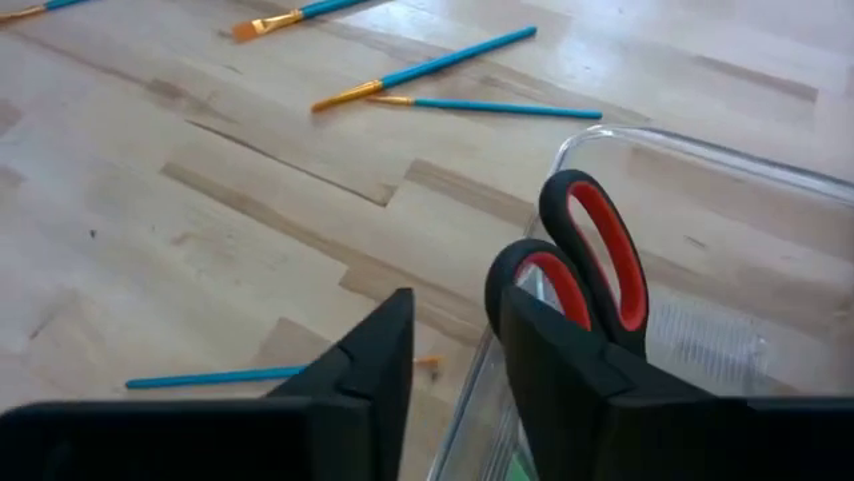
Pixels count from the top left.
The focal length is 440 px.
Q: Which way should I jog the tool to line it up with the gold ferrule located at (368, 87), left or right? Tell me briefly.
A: Left, that's it.
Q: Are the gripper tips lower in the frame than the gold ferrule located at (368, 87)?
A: Yes.
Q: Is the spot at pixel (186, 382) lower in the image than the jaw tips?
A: Yes.
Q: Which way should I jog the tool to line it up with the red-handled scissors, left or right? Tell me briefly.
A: Right, that's it.
